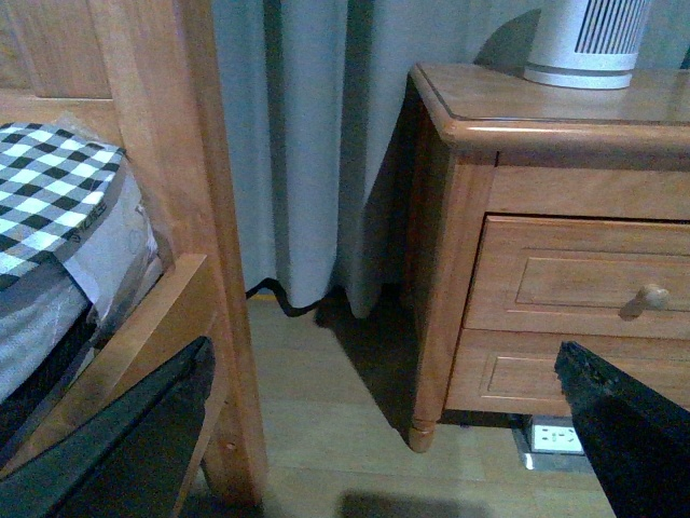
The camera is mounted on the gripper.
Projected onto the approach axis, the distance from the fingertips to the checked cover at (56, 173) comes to 18.5 cm.
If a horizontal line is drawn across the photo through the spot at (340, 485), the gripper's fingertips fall above it.
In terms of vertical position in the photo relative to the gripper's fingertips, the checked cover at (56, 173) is further up.
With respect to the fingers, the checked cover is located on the left.
